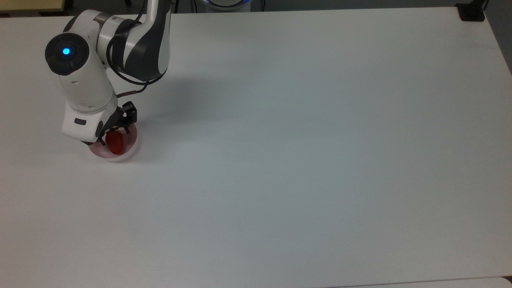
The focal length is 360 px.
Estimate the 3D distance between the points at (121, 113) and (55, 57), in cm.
25.1
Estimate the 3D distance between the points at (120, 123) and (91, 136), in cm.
14.9
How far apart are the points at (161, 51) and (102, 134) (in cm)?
28.7
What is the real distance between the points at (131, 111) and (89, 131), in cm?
15.3
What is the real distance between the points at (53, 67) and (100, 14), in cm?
14.3
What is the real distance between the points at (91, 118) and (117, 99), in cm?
6.8
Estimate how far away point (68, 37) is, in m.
0.57
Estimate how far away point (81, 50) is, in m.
0.57
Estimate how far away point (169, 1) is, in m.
0.65
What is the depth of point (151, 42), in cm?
62.7
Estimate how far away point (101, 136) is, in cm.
82.0
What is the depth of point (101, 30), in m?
0.63
